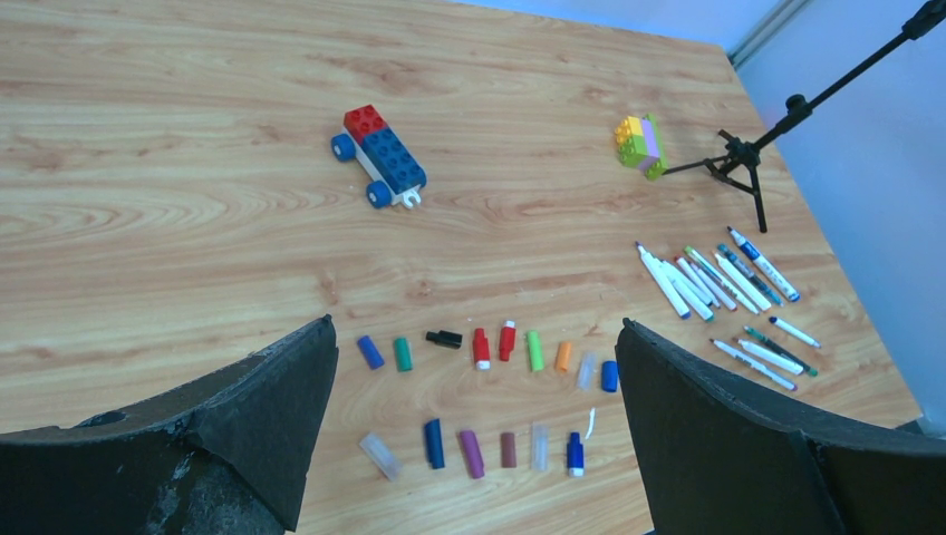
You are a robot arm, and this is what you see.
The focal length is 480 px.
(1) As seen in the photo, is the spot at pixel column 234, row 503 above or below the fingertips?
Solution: below
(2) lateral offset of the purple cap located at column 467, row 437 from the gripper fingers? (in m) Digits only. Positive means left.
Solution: 0.011
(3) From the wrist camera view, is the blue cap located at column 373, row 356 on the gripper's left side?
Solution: yes
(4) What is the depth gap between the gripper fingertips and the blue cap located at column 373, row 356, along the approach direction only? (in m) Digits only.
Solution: 0.131
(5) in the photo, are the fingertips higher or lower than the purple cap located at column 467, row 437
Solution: higher
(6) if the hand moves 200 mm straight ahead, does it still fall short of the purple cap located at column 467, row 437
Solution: no
